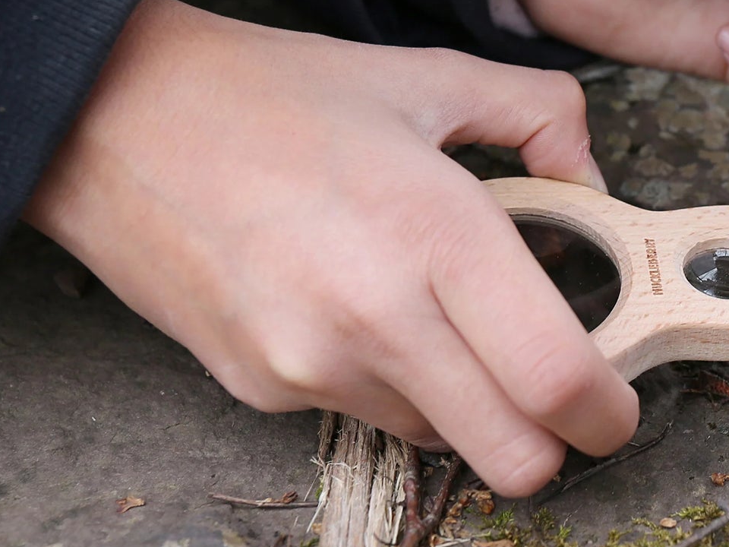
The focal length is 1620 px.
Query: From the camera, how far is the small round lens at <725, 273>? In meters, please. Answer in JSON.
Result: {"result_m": 0.372}
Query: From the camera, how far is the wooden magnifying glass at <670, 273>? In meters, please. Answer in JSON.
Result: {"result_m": 0.367}
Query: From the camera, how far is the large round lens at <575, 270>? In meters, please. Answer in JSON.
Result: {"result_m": 0.372}
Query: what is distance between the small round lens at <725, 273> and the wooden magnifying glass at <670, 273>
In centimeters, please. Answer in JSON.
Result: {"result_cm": 1.4}
